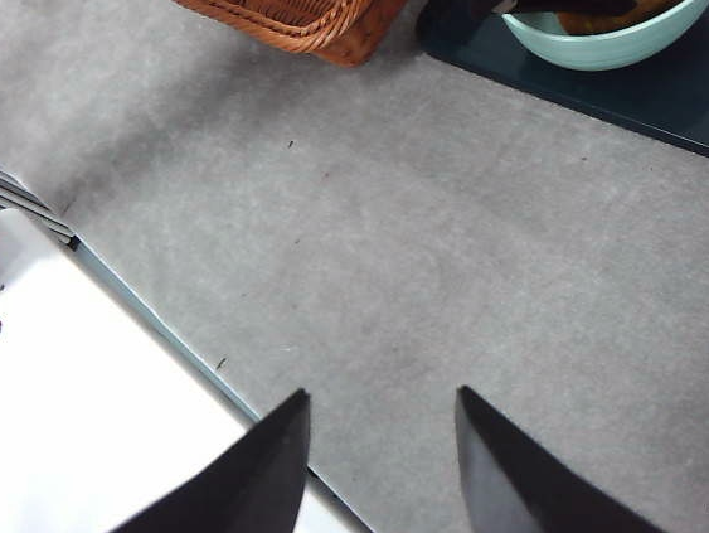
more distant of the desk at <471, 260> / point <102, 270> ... point <102, 270>
